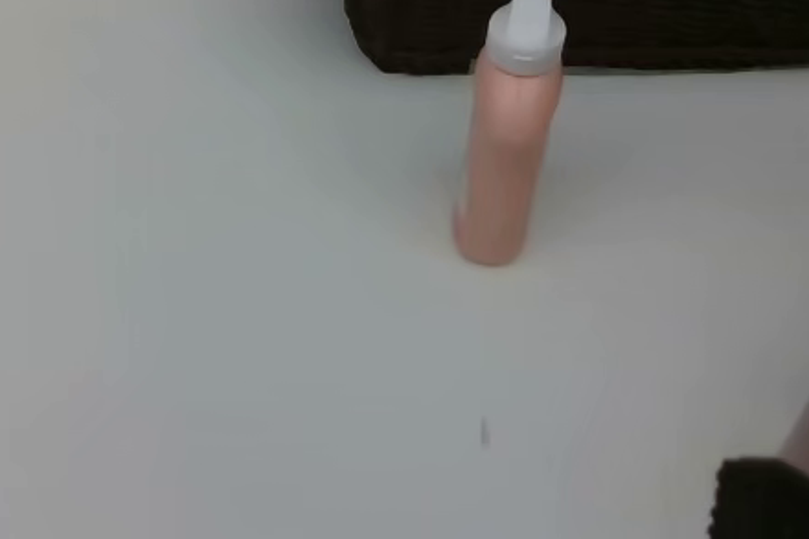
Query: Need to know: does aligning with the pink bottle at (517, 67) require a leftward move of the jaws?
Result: no
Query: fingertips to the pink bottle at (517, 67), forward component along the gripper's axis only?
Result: 0.281 m
